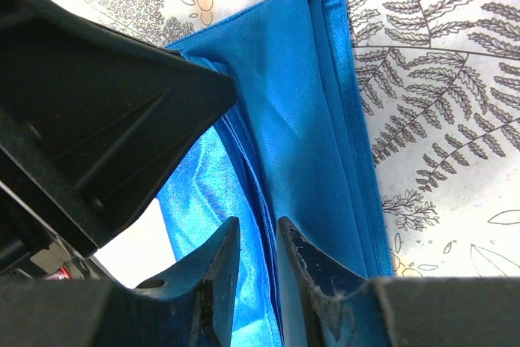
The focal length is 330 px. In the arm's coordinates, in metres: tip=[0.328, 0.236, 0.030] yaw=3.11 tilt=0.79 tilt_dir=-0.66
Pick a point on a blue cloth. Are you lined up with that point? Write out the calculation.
Blue cloth: at (279, 163)
Spot straight below the gripper: (279, 208)
Error right in the image ≈ -0.001 m
Error up in the image ≈ 0.023 m
Image right, in the arm's axes = (cos(yaw), sin(yaw)) = (cos(3.11), sin(3.11)) = (-1.000, 0.032)
Image up, in the arm's axes = (-sin(yaw), cos(yaw)) = (-0.032, -1.000)
Move = error right × image right + error up × image up = -0.001 × (-1.000, 0.032) + 0.023 × (-0.032, -1.000) = (0.000, -0.023) m
New position = tip + move = (0.328, 0.236) + (0.000, -0.023) = (0.328, 0.213) m
Length of the move = √(0.000² + (-0.023)²) = 0.023 m
Lined up (within 0.02 m)? 0.023 ≥ 0.02, so no
